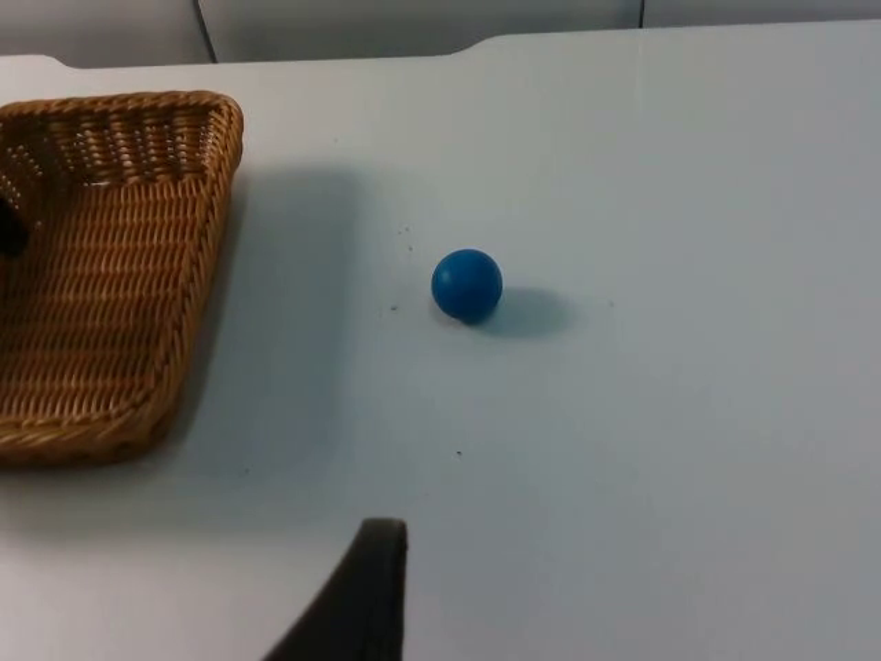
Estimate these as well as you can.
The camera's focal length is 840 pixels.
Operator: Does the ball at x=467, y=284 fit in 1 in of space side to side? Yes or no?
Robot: No.
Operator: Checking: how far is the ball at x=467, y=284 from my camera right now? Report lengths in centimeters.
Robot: 50.5 cm.
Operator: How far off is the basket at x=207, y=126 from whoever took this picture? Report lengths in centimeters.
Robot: 62.1 cm.
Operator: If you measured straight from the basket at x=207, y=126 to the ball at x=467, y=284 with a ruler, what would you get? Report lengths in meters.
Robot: 0.254 m.
